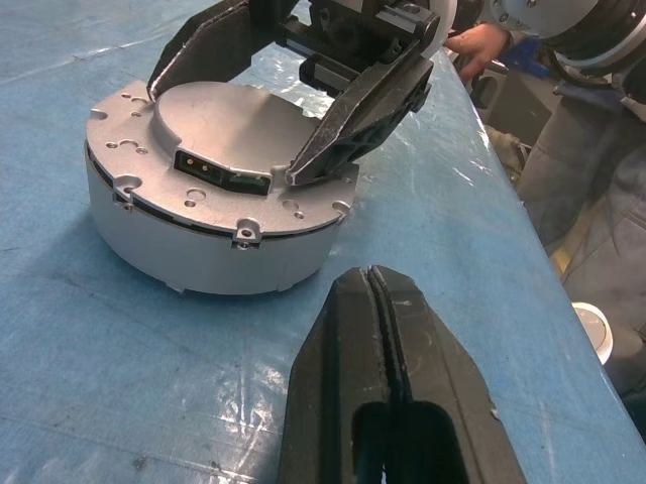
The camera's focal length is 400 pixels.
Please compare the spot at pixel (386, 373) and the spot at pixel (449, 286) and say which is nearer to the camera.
The spot at pixel (386, 373).
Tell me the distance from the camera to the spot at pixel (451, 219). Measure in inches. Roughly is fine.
Approx. 9 inches.
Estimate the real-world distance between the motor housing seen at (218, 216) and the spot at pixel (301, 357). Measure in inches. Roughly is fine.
Approx. 2 inches.
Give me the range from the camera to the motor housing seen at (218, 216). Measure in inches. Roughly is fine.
Approx. 4 inches.
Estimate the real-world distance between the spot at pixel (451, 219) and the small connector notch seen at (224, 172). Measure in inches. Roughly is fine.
Approx. 6 inches.
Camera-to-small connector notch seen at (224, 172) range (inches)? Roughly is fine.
Approx. 5 inches.
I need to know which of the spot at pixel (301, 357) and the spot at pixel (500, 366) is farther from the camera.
The spot at pixel (500, 366).
